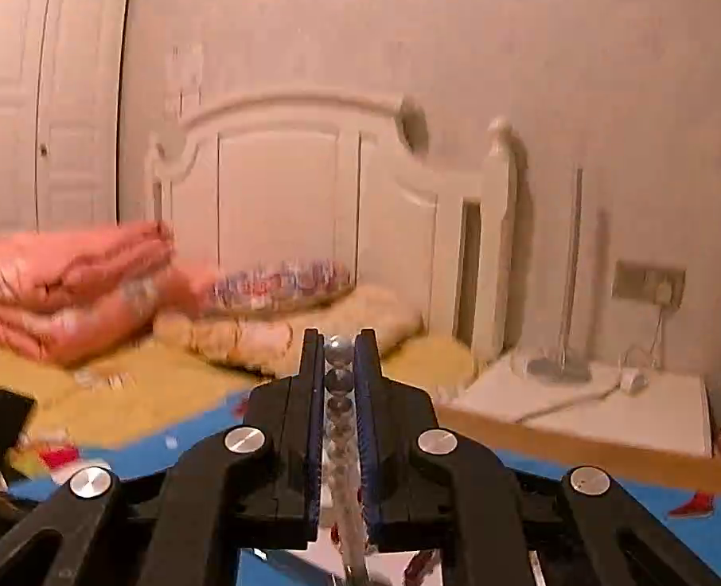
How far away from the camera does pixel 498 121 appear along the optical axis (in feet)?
3.553

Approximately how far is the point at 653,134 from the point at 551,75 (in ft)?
0.945

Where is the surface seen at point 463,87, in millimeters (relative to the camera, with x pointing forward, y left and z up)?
(1175, -274, 526)

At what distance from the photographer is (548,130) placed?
107.4cm

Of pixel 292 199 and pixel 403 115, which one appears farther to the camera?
pixel 292 199

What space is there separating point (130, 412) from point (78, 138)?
1.767 m

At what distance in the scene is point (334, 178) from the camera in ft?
4.623

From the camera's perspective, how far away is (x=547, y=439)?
0.529 metres

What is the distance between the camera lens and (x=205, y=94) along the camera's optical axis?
1.753 metres

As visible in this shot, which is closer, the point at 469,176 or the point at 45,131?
the point at 469,176

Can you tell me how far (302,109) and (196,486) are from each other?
1.476 meters

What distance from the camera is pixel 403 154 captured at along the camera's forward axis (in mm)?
1258

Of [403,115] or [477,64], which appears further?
[403,115]

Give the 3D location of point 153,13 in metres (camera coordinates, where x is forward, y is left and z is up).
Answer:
(1.912, 0.991, 1.308)

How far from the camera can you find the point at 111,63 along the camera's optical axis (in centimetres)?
204.8

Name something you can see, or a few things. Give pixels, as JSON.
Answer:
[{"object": "bead strand", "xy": [337, 399]}]

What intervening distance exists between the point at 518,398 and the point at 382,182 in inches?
27.12

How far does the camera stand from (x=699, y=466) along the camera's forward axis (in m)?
0.424
